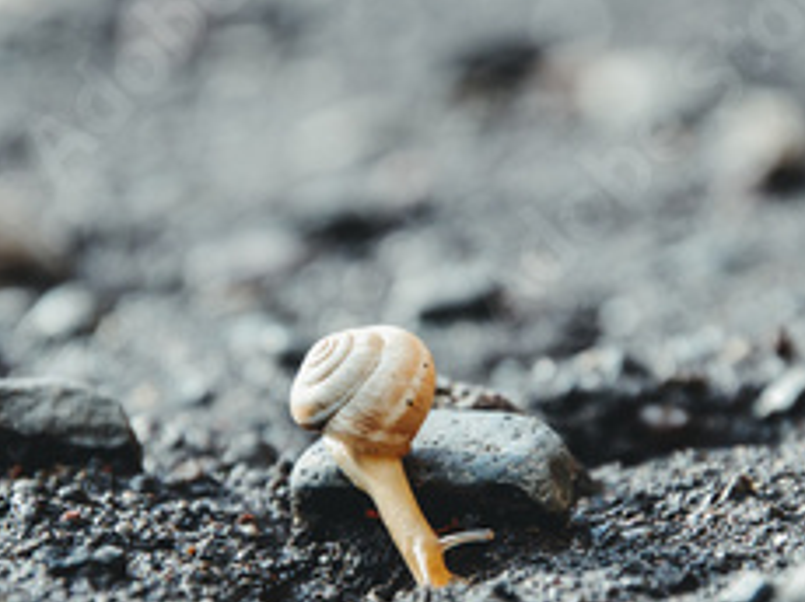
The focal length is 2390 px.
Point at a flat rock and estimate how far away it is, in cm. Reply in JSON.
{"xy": [456, 470], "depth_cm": 19.9}
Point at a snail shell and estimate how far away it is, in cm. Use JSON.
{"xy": [365, 390], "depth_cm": 19.5}
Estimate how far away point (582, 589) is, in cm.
19.1
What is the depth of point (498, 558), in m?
0.196
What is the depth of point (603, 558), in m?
0.196
